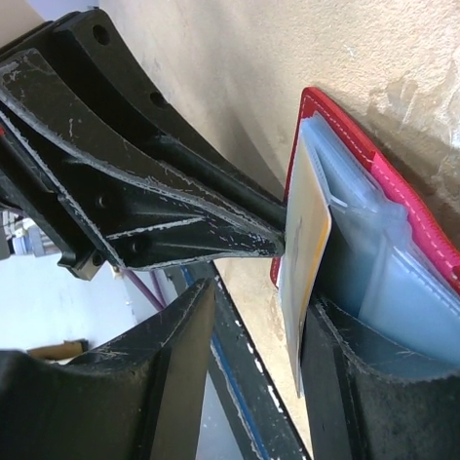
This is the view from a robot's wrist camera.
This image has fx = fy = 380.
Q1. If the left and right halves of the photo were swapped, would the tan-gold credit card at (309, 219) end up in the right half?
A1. no

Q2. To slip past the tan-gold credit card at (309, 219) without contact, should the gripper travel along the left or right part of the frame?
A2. left

